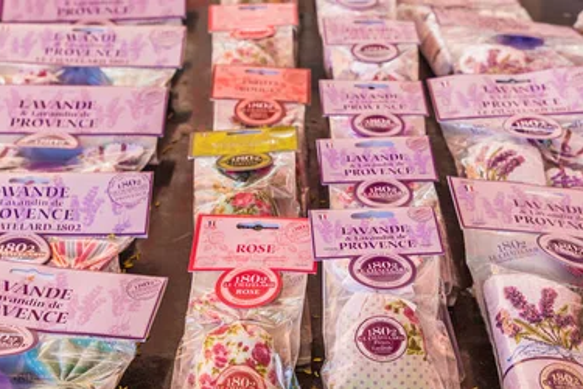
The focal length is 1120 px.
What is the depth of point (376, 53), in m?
0.830
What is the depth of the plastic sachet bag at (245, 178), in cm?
70.8
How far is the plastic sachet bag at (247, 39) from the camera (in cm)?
85.4
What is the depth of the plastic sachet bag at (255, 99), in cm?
77.7
